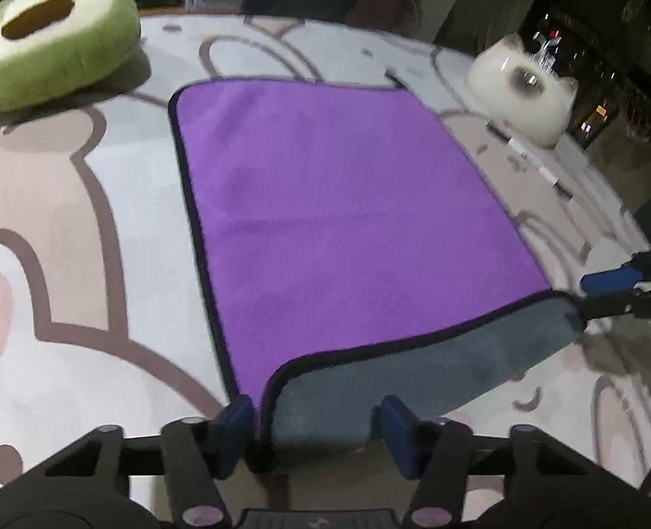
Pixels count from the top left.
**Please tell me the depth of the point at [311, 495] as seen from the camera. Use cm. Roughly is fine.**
17cm

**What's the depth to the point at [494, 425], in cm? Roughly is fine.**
22cm

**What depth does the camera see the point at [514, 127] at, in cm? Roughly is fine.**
50cm

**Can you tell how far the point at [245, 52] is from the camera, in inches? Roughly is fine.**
15in

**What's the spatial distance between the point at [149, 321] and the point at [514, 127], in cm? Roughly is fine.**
54cm

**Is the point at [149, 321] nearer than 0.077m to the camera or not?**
no

